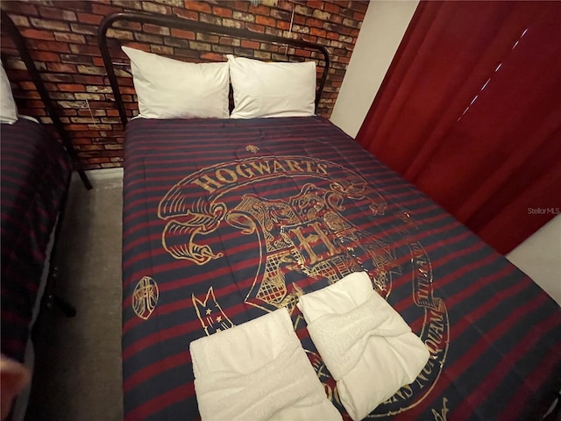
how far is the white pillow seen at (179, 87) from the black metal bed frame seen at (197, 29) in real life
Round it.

Roughly 0.4 meters

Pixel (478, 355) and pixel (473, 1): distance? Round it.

Roughly 1.9 meters

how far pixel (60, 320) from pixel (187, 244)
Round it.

Roughly 0.9 meters

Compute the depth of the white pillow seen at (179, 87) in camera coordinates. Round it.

Roughly 1.7 meters

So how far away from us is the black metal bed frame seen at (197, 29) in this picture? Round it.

Roughly 1.7 meters

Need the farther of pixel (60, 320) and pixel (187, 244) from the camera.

Pixel (60, 320)

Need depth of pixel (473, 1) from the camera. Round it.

Roughly 1.6 meters

